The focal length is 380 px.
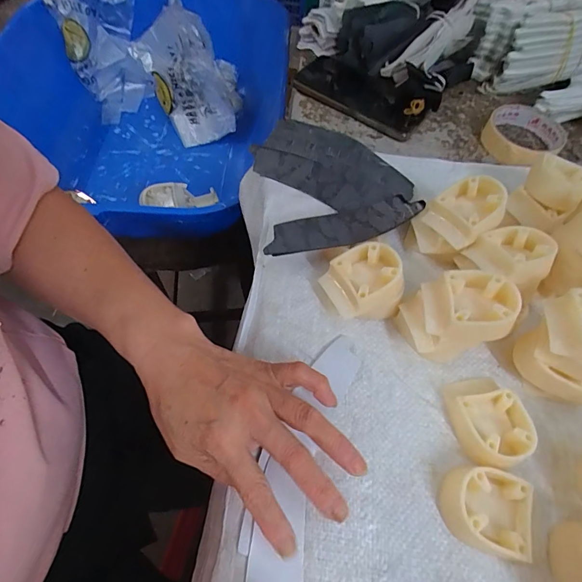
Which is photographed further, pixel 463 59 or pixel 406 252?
pixel 463 59

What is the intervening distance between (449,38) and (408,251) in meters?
0.329

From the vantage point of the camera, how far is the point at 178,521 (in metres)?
0.480

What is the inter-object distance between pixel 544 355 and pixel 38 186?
14.86 inches

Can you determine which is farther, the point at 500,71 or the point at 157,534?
the point at 500,71

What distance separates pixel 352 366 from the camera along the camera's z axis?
0.296m

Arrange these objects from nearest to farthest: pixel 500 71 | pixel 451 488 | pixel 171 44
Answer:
pixel 451 488 < pixel 500 71 < pixel 171 44

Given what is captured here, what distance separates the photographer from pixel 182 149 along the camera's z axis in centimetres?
76.7

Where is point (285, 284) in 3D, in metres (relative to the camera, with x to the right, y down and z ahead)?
(-0.005, -0.006, 0.332)

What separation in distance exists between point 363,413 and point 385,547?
83 millimetres

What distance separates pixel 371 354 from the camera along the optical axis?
304 millimetres

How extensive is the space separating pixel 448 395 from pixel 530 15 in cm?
51.1

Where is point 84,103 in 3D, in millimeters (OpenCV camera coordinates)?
(-435, -394, 808)

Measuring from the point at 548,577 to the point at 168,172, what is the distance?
76.4 cm

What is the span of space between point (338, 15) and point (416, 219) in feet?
1.045

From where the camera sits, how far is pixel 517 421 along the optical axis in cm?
27.4

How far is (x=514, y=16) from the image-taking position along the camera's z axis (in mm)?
498

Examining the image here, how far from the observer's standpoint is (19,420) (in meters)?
0.236

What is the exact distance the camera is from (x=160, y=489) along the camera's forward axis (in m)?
0.396

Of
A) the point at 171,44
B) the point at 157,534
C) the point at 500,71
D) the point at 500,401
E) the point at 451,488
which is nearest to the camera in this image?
the point at 451,488

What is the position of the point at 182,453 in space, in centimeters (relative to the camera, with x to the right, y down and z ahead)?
(-6.8, 10.2, 24.2)

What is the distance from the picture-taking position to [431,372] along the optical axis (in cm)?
30.0

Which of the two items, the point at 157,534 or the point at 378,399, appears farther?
the point at 157,534
